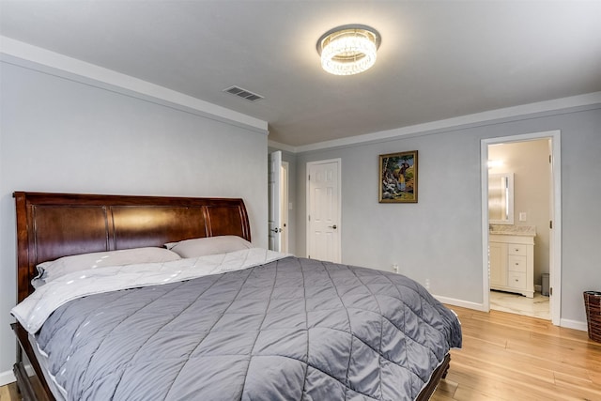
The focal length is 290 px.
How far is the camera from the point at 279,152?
4.10 metres

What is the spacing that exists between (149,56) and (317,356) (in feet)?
8.10

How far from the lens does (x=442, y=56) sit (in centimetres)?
225

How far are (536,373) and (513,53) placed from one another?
2.47 m

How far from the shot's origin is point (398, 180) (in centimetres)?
431

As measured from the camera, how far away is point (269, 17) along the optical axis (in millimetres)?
1801

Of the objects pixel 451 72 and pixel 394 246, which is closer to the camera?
pixel 451 72

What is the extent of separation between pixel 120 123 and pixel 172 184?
2.36 ft

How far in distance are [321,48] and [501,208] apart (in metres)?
4.39

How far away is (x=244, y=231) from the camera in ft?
11.5

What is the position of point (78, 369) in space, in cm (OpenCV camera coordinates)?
(-82, 63, 106)

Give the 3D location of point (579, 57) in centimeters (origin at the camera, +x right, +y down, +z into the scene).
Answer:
(220, -112, 226)

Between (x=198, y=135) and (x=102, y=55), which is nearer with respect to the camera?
(x=102, y=55)

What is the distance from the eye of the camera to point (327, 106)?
11.1 ft

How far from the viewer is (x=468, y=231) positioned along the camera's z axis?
3.71m

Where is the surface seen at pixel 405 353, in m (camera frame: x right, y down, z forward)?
(0.53, 0.78, 1.47)

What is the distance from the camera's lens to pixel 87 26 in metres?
1.92

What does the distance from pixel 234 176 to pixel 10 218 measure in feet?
6.72

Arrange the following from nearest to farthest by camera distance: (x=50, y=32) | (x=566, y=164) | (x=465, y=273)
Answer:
(x=50, y=32)
(x=566, y=164)
(x=465, y=273)

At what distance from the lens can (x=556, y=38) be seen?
200 cm

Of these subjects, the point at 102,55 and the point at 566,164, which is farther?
the point at 566,164

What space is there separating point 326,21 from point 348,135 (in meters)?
3.01

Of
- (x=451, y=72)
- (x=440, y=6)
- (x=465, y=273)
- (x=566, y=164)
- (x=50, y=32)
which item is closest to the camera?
(x=440, y=6)
